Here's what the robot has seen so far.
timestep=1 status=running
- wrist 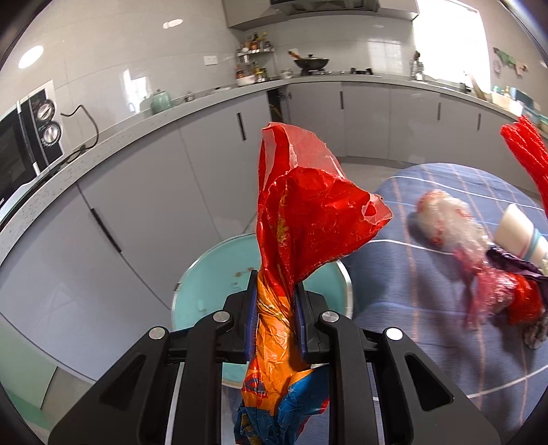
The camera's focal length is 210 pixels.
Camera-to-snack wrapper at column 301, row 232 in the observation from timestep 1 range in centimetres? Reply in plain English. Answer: About 8.5 cm.
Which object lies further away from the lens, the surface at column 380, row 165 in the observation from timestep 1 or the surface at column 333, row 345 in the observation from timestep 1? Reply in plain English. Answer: I'd go with the surface at column 380, row 165 in the observation from timestep 1.
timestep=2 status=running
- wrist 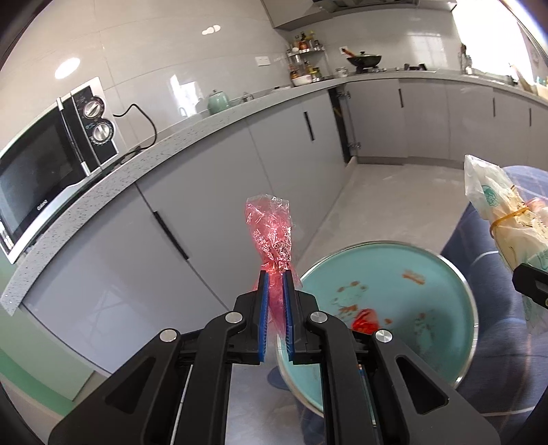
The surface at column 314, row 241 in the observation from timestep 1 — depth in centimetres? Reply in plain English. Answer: The camera is 8.3 cm from the surface at column 314, row 241 in the observation from timestep 1.
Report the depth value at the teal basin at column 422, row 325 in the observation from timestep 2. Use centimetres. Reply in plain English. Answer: Its depth is about 23.9 cm.
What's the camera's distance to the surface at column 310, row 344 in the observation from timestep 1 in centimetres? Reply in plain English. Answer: Looks like 6.6 cm.
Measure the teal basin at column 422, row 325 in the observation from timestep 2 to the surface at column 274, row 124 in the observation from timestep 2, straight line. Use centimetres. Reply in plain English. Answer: Looks like 73.4 cm.
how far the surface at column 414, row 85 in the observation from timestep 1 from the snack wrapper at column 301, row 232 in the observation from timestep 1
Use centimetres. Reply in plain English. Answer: About 173.8 cm apart.
